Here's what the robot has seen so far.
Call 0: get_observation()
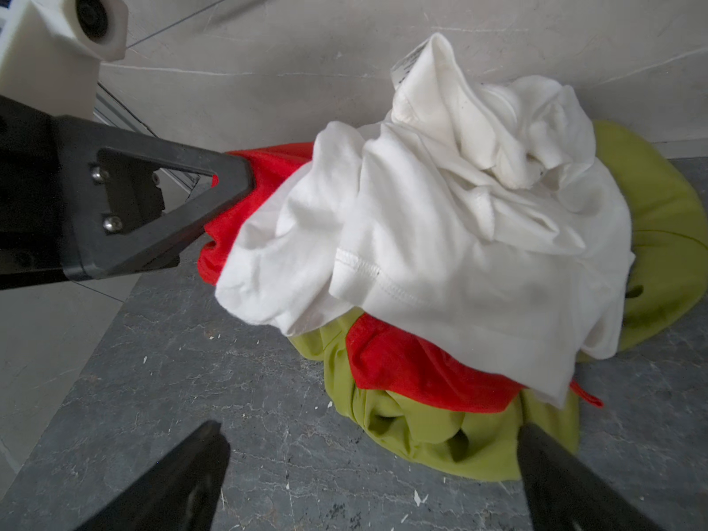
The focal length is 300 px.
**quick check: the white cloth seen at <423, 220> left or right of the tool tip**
right

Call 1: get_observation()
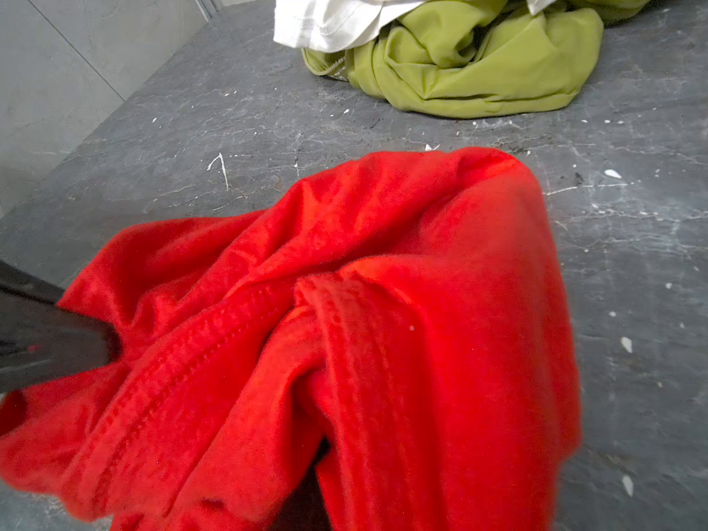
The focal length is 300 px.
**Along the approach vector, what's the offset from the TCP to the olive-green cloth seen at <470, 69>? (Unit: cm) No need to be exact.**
19

